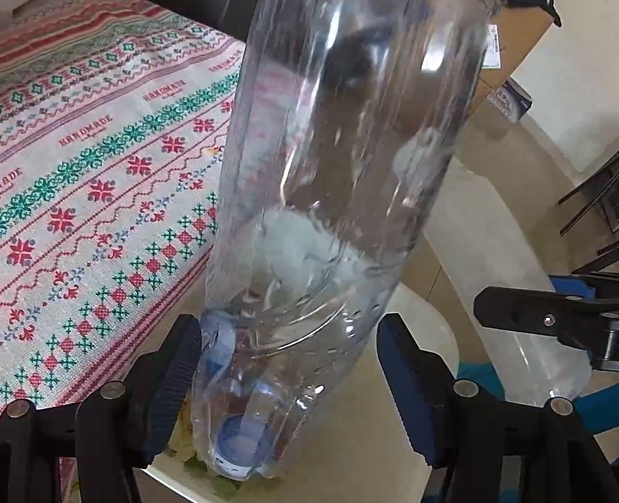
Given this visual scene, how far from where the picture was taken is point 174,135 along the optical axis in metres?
0.195

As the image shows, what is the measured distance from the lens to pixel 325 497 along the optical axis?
17.1cm

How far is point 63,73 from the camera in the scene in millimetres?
180

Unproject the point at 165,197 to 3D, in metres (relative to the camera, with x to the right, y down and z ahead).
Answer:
(-0.075, -0.027, 0.169)

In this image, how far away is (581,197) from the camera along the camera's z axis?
166.5 centimetres

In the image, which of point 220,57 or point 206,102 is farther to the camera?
point 220,57

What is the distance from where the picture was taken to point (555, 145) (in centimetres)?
192.2

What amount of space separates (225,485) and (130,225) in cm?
14.6

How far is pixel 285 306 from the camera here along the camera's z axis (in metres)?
0.098

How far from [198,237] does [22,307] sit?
3.69 inches

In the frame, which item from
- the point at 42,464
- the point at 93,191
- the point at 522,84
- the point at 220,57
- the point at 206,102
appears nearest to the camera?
the point at 42,464

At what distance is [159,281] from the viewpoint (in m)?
0.147

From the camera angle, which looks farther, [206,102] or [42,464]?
[206,102]

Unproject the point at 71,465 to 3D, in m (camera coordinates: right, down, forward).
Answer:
(-0.094, 0.089, 0.096)

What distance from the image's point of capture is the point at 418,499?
7.44 inches

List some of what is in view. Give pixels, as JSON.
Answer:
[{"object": "clear bottle", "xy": [336, 167]}]

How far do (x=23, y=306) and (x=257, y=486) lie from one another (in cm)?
15.0

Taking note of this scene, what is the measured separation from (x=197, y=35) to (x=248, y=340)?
0.297 metres
